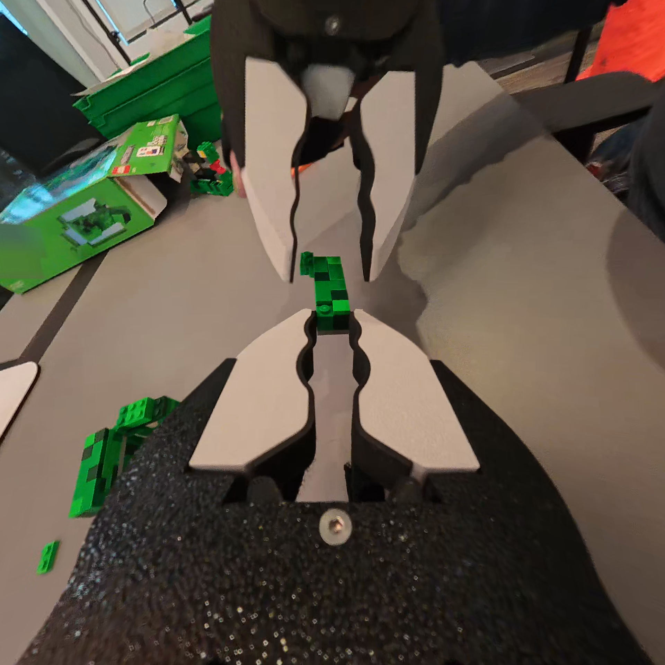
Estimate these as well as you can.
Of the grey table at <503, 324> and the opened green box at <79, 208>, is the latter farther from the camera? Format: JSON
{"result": true}
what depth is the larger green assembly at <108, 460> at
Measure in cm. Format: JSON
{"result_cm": 17.9}
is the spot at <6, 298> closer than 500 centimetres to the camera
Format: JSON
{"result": true}
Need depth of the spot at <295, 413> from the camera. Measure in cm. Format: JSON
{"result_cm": 7.6}
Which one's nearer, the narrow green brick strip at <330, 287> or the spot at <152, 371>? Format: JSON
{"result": "narrow green brick strip at <330, 287>"}
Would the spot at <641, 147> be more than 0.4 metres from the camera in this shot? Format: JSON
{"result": false}
